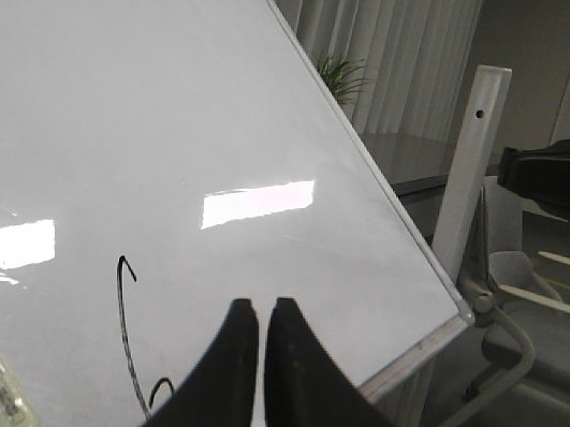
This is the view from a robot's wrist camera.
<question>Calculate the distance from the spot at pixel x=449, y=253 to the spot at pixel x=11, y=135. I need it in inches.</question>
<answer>20.5 in.</answer>
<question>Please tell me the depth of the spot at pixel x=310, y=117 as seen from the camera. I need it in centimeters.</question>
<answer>65.1 cm.</answer>
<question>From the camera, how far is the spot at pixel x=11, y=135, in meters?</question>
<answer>0.341 m.</answer>
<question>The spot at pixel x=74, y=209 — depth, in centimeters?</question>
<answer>34.6 cm.</answer>
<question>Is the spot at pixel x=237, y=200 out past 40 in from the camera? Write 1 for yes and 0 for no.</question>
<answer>0</answer>
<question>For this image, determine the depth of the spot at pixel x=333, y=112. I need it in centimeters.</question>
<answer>70.4 cm.</answer>
